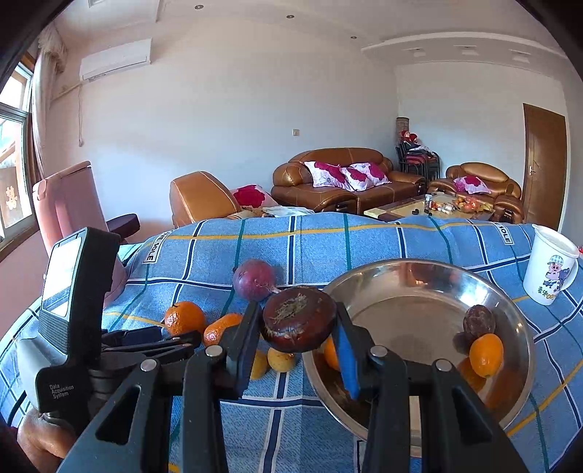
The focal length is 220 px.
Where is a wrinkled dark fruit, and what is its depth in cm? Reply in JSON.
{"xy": [298, 316], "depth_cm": 10.0}
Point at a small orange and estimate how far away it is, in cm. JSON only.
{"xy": [185, 316], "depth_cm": 20.1}
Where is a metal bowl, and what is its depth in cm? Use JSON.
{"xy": [411, 304], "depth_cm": 23.5}
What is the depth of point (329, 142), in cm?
287.9
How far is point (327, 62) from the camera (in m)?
2.397
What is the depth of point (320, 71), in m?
2.402
